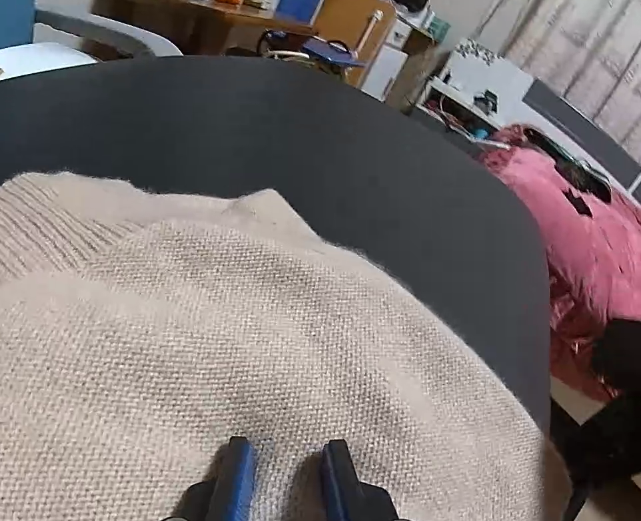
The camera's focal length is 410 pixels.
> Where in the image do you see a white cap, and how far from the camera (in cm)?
white cap not found
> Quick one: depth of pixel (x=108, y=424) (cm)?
9.1 cm
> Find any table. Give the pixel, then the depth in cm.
(x=227, y=131), 33.6 cm
